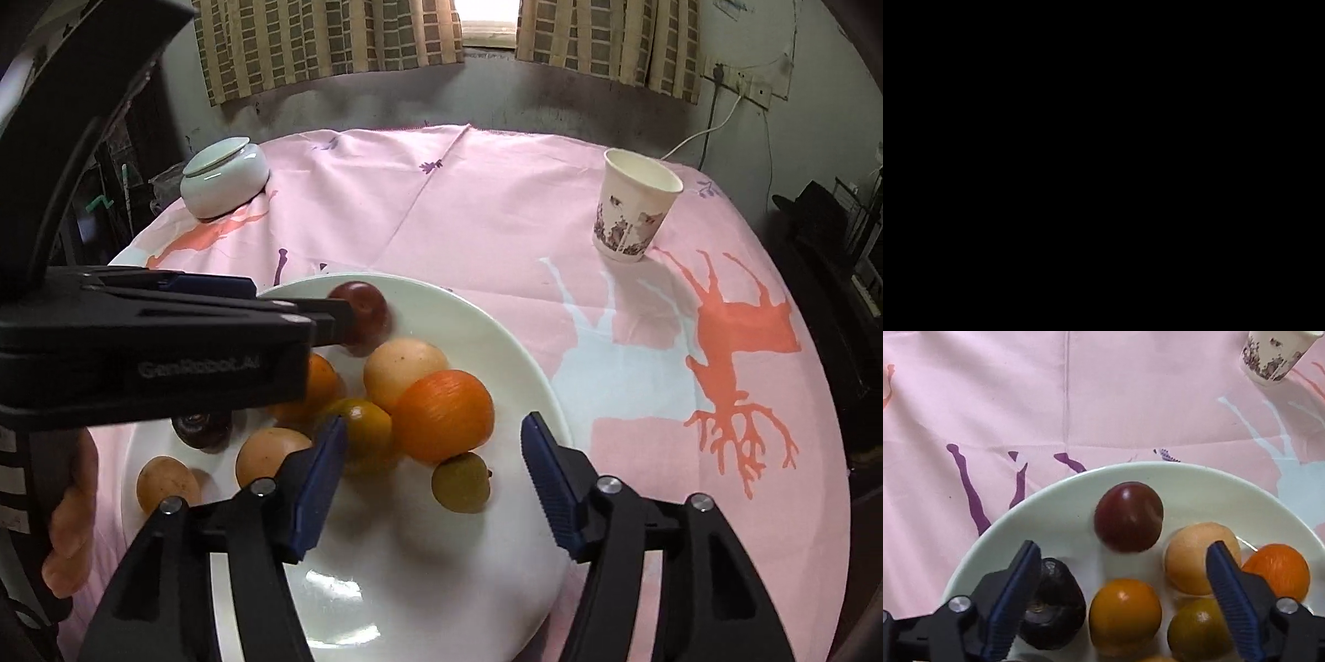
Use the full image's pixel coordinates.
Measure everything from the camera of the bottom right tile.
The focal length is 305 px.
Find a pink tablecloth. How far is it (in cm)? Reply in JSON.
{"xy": [1073, 375], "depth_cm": 26.6}
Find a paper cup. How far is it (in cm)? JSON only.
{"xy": [1281, 338], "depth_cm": 23.8}
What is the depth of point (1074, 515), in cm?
17.3
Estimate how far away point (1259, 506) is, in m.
0.185
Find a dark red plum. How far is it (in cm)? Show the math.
Pixel: (1128, 517)
Endpoints: (1128, 481), (1128, 553)
Span in pixels = 553 - 481 = 72 px
Real span: about 4.0 cm
Distance from the camera = focal length * real span / span in pixels = 305 * 4.0 / 72 = 16.9 cm
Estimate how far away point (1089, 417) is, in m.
0.244
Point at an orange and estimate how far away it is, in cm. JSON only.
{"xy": [1279, 573], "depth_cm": 14.4}
